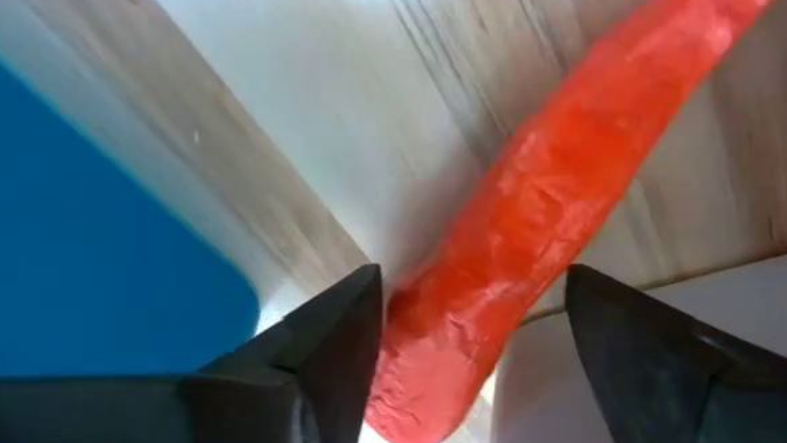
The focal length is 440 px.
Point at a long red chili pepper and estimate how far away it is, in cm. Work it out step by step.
Position in the image: (554, 186)
Opposite edges: (511, 142), (608, 213)
Size in the image = √((608 - 511)² + (213 - 142)²) = 120 px
Physical size ≈ 2.5 cm
Distance from the camera = focal length × physical size / size in the image = 440 × 2.5 / 120 = 9.2 cm
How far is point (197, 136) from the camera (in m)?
0.110
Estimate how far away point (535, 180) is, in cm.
8.9
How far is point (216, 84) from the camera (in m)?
0.101
